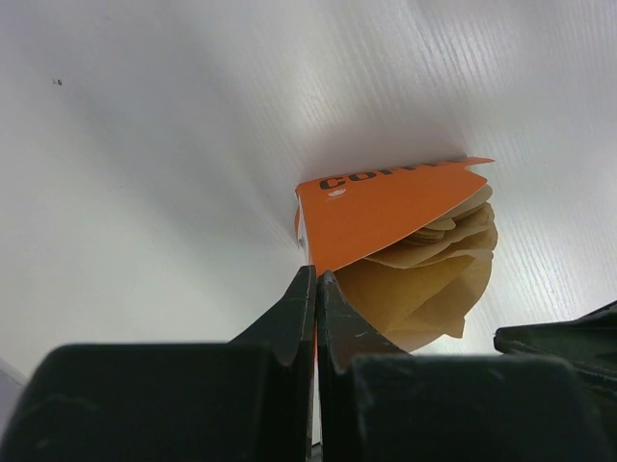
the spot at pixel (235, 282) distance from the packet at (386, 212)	6 inches
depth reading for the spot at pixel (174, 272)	11 inches
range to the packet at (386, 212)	8 inches
